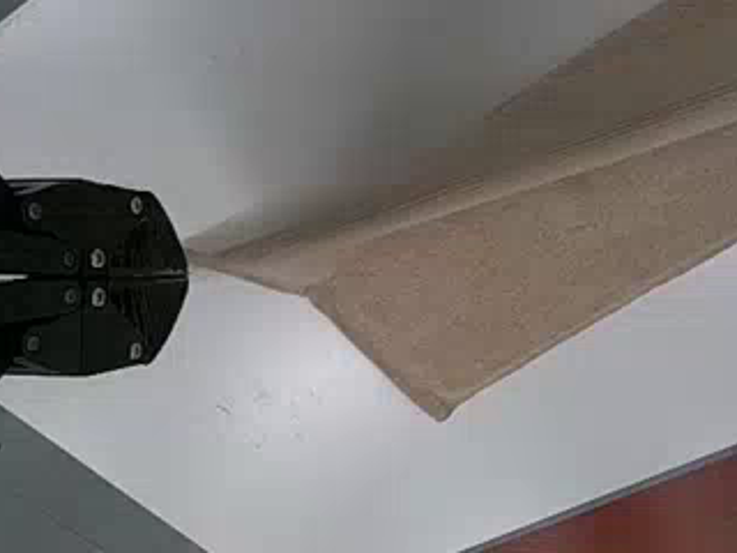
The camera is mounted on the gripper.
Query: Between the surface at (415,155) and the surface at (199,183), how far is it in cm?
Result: Approximately 13.4 centimetres
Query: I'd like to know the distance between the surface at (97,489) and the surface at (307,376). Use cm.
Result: Approximately 163.1 centimetres
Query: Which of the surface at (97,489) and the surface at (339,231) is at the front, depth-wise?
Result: The surface at (339,231)
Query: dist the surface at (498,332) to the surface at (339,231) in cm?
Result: Approximately 15.6 centimetres
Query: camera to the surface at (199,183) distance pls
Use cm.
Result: Approximately 30.2 centimetres
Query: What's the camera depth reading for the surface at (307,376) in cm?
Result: Approximately 39.3 centimetres
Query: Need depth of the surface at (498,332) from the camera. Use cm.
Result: Approximately 39.1 centimetres
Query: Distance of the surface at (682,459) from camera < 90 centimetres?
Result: Yes
